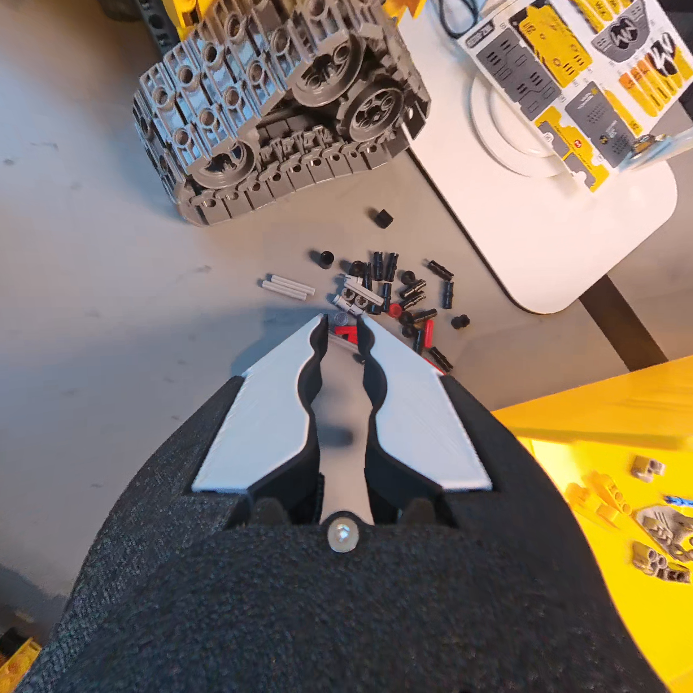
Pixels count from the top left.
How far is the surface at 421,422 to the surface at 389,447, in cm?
1.2 cm or so.
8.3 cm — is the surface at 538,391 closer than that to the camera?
No
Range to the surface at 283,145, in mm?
Depth: 151 mm.
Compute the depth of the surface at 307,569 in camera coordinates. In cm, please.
Around 4.7 cm.
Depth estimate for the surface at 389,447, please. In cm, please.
The surface at 389,447 sits about 7.2 cm away.
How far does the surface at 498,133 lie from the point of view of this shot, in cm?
I'd say 18.0 cm.
